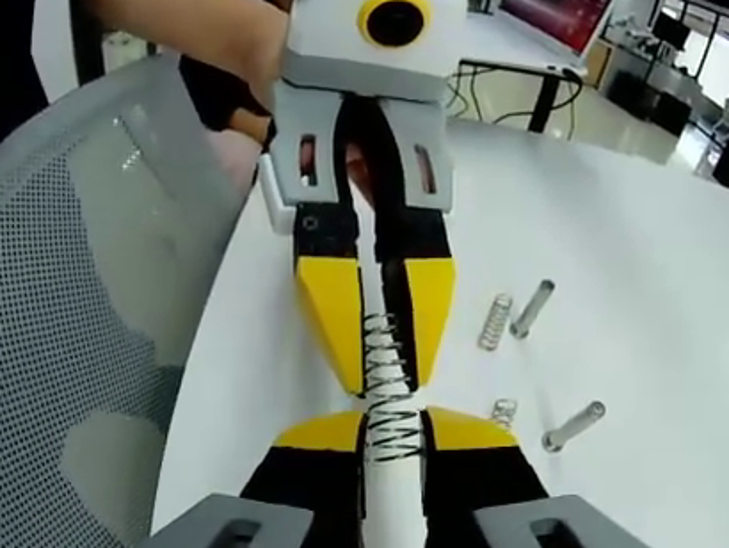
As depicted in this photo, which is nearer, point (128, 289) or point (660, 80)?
point (128, 289)

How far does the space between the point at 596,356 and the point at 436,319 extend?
0.739ft

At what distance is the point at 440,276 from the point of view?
14.2cm

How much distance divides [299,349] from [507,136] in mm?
493

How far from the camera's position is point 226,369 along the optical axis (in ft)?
0.795

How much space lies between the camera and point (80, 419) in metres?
0.174

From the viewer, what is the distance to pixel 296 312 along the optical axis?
283mm

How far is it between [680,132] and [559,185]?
505.4cm

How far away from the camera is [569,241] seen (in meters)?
0.379

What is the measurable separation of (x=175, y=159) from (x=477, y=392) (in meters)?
0.300

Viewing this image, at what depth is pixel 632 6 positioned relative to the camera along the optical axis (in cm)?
340.8

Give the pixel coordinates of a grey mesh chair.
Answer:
[31,363]

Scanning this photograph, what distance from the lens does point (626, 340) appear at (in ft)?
0.936

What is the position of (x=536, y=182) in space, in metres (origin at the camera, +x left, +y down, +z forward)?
(-0.231, -0.121, 0.460)

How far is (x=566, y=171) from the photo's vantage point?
49.5 centimetres

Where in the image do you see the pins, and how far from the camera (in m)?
(530,310), 0.263 m

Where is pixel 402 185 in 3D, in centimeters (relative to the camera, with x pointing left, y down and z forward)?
(-1.6, -3.6, 15.2)

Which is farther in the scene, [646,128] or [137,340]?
[646,128]

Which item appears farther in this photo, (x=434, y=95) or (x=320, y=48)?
(x=434, y=95)
